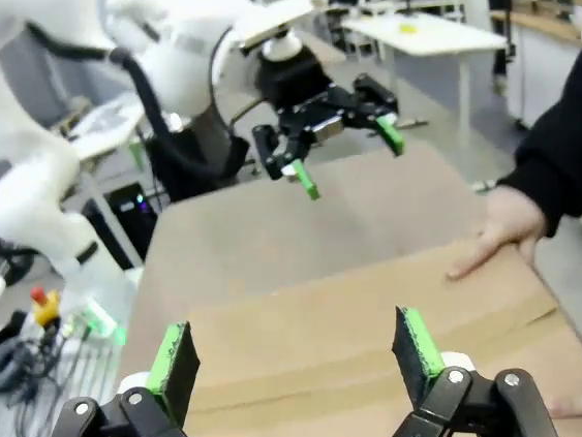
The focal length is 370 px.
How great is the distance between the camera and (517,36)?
1.969 m

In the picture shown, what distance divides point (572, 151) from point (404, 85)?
11.637ft

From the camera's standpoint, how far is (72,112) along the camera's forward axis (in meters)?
3.460

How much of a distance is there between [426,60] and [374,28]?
2605mm

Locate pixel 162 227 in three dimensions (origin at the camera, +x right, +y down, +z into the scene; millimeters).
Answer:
(-254, 17, 717)

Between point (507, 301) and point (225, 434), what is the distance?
0.866ft

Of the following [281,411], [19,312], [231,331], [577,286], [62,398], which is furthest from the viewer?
[577,286]

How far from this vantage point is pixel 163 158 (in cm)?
166.6

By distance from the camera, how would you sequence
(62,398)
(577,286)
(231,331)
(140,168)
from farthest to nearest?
1. (140,168)
2. (577,286)
3. (62,398)
4. (231,331)

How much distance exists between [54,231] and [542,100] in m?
2.627

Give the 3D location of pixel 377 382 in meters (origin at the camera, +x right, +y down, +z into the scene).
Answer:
(0.068, 0.125, 0.264)

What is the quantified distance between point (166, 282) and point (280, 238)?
20.1 centimetres

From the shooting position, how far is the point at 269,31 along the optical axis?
1.118 ft

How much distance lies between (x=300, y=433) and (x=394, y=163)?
1.936 ft

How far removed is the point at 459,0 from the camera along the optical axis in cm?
388.9

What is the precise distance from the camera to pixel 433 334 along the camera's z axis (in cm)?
28.7

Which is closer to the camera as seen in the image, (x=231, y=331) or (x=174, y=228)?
(x=231, y=331)

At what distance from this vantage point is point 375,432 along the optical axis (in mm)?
229

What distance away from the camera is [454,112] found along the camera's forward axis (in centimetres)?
283.1

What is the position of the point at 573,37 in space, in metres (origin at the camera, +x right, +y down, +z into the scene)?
(1.549, -1.013, 1.460)

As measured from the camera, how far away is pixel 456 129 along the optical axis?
2.570 m

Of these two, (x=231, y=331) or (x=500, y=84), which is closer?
(x=231, y=331)

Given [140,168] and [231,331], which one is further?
[140,168]
